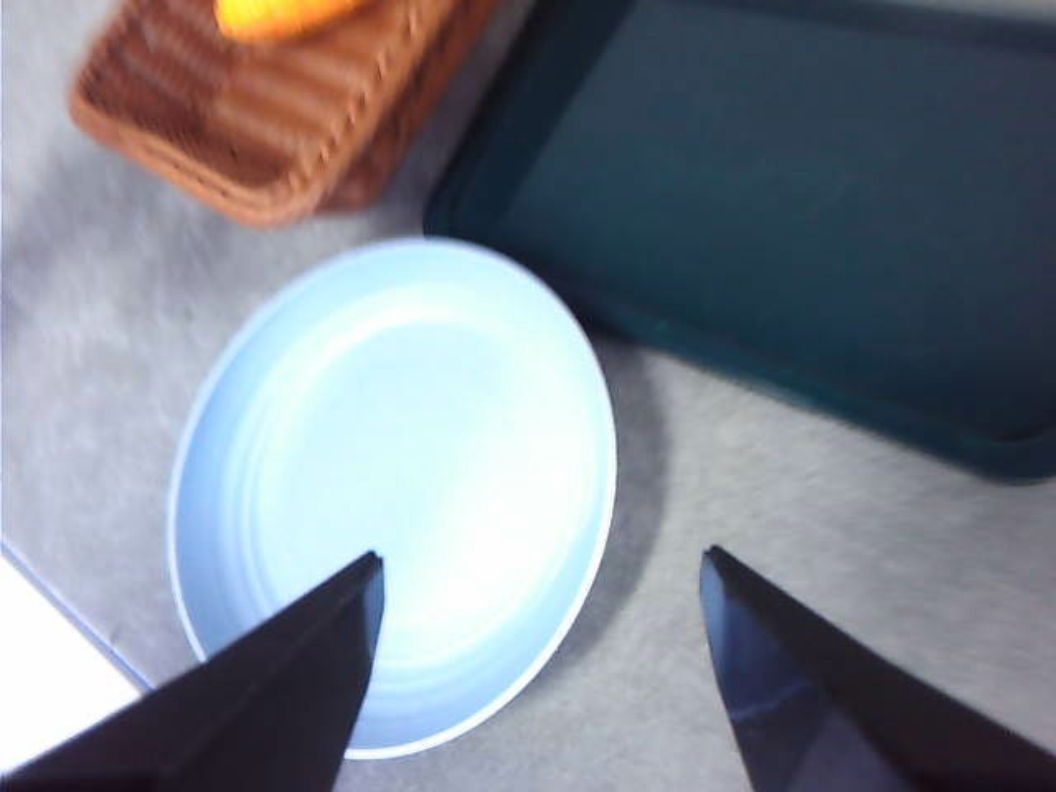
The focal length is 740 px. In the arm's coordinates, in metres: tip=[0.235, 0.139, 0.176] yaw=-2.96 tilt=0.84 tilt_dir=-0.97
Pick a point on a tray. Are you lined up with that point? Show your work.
Tray: pixel (792, 198)
Going straight down, the gripper lands at: (721, 631)
Offset right in the image: about 0.041 m
Offset up in the image: about 0.154 m
Image right, in the arm's axes = (cos(yaw), sin(yaw)) = (cos(-2.96), sin(-2.96)) = (-0.984, -0.181)
Image up, in the arm's axes = (-sin(yaw), cos(yaw)) = (0.181, -0.984)
Move = offset right * image right + offset up * image up = 0.041 * (-0.984, -0.181) + 0.154 * (0.181, -0.984) = (-0.012, -0.159) m
Target = tip + move = (0.235, 0.139) + (-0.012, -0.159) = (0.223, -0.020) m
Length of the move = sqrt((-0.012)^2 + (-0.159)^2) = 0.159 m
Lined up (within 0.02 m)? 0.159 >= 0.02, so no
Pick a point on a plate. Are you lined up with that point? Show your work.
Plate: pixel (398, 485)
Going straight down, the gripper lands at: (721, 631)
Offset right in the image: about -0.126 m
Offset up in the image: about 0.059 m
Image right, in the arm's axes = (cos(yaw), sin(yaw)) = (cos(-2.96), sin(-2.96)) = (-0.984, -0.181)
Image up, in the arm's axes = (-sin(yaw), cos(yaw)) = (0.181, -0.984)
Move = offset right * image right + offset up * image up = -0.126 * (-0.984, -0.181) + 0.059 * (0.181, -0.984) = (0.135, -0.035) m
Target = tip + move = (0.235, 0.139) + (0.135, -0.035) = (0.370, 0.104) m
Length of the move = sqrt(0.135^2 + (-0.035)^2) = 0.139 m
Lined up (within 0.02 m)? 0.139 >= 0.02, so no
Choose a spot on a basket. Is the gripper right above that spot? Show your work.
Basket: pixel (273, 99)
Going straight down, the gripper lands at: (721, 631)
Offset right in the image: about -0.205 m
Offset up in the image: about 0.267 m
Image right, in the arm's axes = (cos(yaw), sin(yaw)) = (cos(-2.96), sin(-2.96)) = (-0.984, -0.181)
Image up, in the arm's axes = (-sin(yaw), cos(yaw)) = (0.181, -0.984)
Move = offset right * image right + offset up * image up = -0.205 * (-0.984, -0.181) + 0.267 * (0.181, -0.984) = (0.250, -0.226) m
Target = tip + move = (0.235, 0.139) + (0.250, -0.226) = (0.485, -0.087) m
Length of the move = sqrt(0.250^2 + (-0.226)^2) = 0.337 m
Lined up (within 0.02 m)? 0.337 >= 0.02, so no
